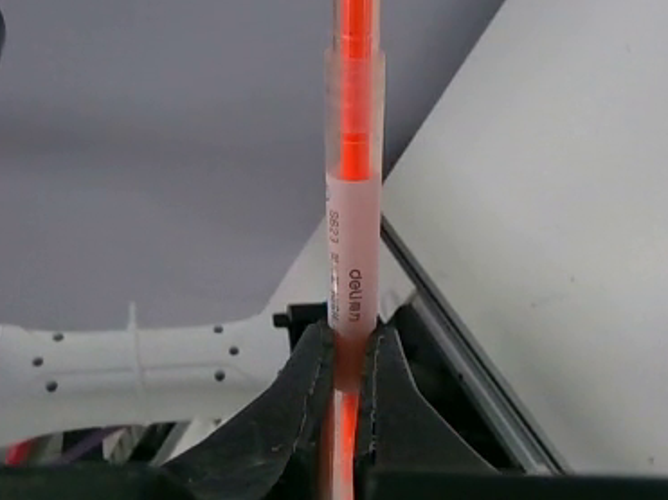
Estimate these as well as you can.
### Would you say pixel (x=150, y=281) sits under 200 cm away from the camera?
yes

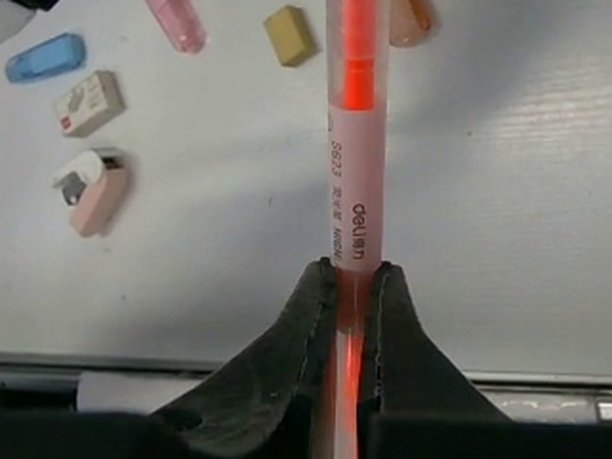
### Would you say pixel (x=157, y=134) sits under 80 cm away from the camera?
yes

